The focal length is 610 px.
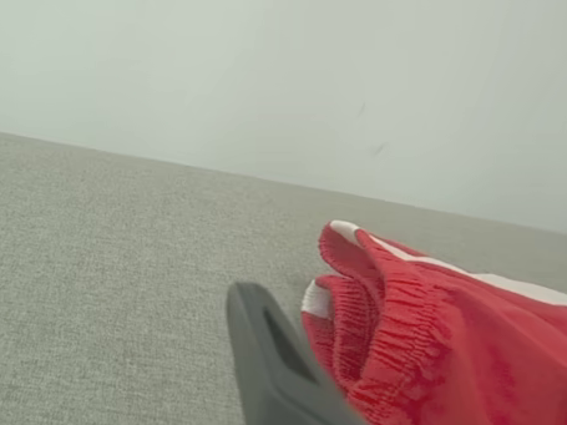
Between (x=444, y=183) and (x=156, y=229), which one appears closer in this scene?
(x=156, y=229)

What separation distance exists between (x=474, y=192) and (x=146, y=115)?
37.5 centimetres

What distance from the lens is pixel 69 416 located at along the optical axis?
214 mm

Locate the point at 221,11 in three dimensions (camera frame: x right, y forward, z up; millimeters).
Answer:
(-62, 613, 194)

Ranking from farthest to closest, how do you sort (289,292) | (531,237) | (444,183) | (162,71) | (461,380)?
1. (444,183)
2. (162,71)
3. (531,237)
4. (289,292)
5. (461,380)

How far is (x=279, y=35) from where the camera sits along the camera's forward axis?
63.6 centimetres

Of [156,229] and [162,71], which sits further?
[162,71]

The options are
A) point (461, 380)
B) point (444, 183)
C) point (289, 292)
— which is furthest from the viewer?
point (444, 183)

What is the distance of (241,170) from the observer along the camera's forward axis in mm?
683

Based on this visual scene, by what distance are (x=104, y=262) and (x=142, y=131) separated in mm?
357

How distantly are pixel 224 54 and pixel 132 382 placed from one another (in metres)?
0.452

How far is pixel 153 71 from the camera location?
61.8 centimetres

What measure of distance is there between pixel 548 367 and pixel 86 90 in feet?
1.640

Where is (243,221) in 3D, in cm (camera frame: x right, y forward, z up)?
(-2.6, 40.1, -0.5)

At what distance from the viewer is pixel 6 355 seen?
0.747ft

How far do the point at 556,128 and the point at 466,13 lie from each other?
16.8cm

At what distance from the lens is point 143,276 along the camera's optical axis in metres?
0.306

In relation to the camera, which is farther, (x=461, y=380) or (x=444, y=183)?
(x=444, y=183)

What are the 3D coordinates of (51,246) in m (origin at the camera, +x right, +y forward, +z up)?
(-0.121, 0.306, -0.016)

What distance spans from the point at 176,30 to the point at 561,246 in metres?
0.382

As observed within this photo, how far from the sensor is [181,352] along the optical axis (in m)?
0.265

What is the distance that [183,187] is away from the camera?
0.428 meters

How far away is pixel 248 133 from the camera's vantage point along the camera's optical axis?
668 millimetres
